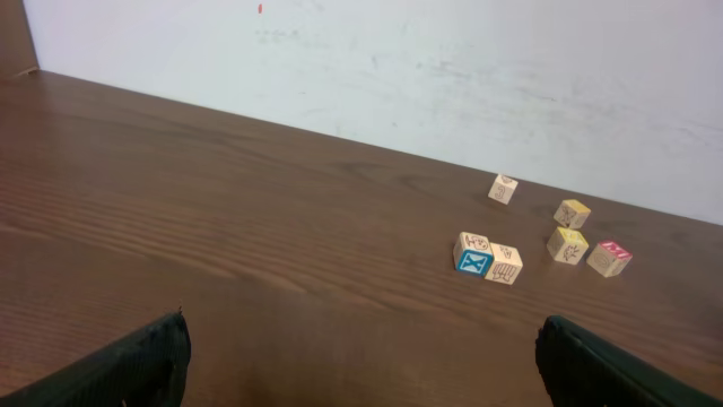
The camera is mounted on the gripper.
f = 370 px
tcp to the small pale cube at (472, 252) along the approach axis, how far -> roughly 24.4 centimeters
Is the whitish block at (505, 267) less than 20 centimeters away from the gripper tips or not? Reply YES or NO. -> NO
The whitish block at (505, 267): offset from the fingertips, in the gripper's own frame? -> 14.3 centimeters to the right, then 14.9 centimeters down, then 23.6 centimeters forward
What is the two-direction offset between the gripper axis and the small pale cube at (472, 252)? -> 11.0 centimeters to the right, then 13.6 centimeters down
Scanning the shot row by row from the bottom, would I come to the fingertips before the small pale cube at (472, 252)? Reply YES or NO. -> YES
